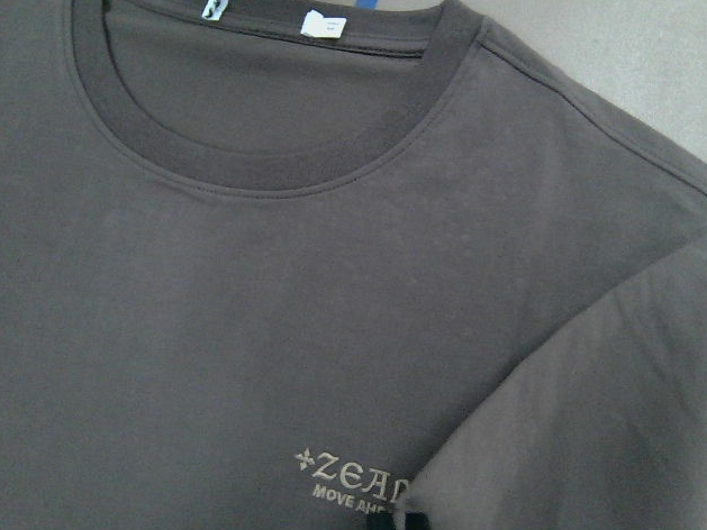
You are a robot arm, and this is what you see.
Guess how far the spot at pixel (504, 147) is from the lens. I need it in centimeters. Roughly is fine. 22 cm
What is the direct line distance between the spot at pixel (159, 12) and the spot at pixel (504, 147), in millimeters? 175 mm
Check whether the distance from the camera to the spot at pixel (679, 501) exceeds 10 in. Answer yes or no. no
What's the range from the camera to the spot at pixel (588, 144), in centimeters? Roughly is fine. 22 cm
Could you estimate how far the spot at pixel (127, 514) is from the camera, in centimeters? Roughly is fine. 20 cm
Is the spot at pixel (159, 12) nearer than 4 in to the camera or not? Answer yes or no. no
